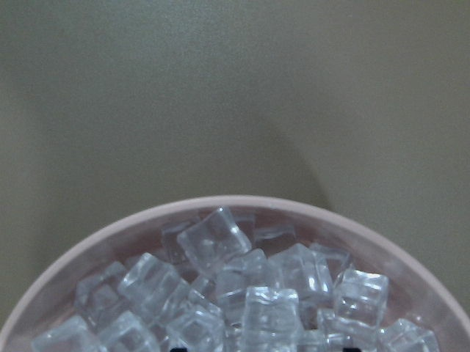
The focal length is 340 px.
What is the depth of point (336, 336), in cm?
15.7
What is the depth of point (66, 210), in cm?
22.4
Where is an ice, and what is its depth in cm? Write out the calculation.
Location: (211, 242)
Edges: (188, 259), (238, 227)
Apparent span = √((238 - 188)² + (259 - 227)²) = 59 px
True span ≈ 2.7 cm
Distance from the camera = focal length × true span / apparent span = 340 × 2.7 / 59 = 15.6 cm
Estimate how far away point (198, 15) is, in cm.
21.3
